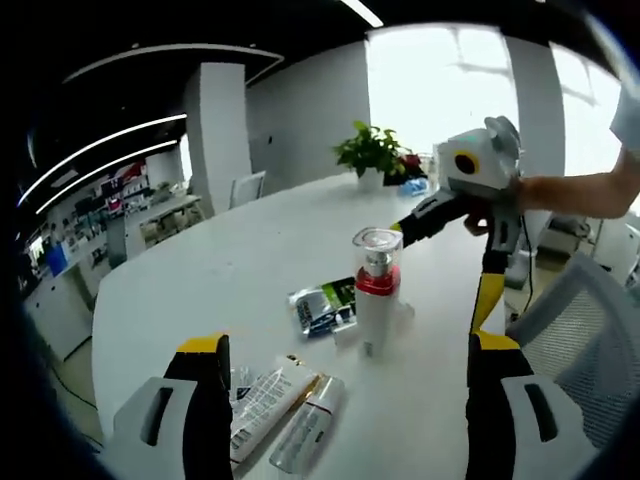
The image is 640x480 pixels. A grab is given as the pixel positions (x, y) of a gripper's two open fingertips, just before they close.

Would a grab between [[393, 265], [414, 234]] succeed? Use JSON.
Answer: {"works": false, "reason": "finger_hits_object"}

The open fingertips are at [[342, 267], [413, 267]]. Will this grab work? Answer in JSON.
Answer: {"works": true}

